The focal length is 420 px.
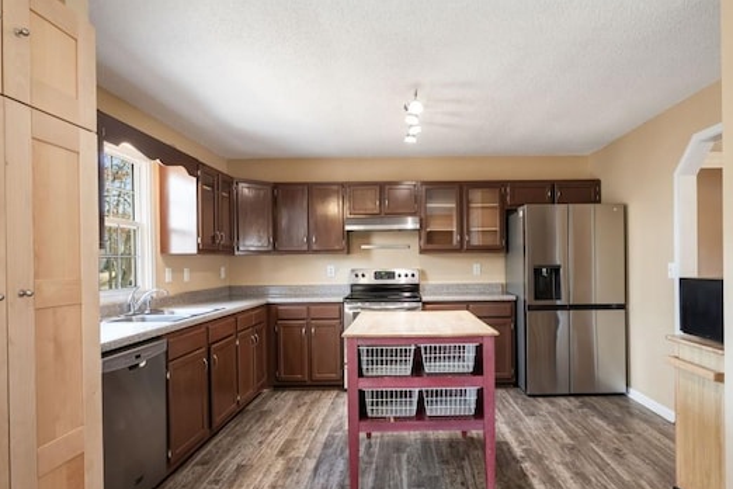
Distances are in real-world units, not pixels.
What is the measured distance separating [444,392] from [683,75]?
251 centimetres

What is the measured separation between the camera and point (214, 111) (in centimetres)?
336

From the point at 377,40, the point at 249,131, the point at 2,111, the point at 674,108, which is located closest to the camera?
the point at 2,111

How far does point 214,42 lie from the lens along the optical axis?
233 centimetres

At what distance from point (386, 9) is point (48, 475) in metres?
2.24

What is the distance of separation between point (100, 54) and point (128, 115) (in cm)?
78

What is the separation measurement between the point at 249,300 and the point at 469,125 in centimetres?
276

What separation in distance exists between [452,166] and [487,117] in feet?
4.37

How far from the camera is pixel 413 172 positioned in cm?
472

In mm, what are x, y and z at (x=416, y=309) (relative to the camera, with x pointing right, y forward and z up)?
(509, 4129, -659)

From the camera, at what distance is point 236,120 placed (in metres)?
3.54

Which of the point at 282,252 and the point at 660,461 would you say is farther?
the point at 282,252

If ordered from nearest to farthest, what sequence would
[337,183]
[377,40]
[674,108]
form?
[377,40] < [674,108] < [337,183]

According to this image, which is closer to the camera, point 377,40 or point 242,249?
point 377,40

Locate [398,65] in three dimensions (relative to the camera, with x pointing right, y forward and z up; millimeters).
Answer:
(195, 2517, 1055)

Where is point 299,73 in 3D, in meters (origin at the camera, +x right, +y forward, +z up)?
(-0.40, 2.66, 1.04)

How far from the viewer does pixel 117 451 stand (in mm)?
2053

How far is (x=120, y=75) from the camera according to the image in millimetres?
2746

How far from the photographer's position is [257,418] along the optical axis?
349 centimetres

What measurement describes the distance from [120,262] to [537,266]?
3467 millimetres

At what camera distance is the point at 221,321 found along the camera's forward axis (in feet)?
10.7

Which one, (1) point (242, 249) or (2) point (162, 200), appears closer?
(2) point (162, 200)

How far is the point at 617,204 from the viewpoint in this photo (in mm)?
3806
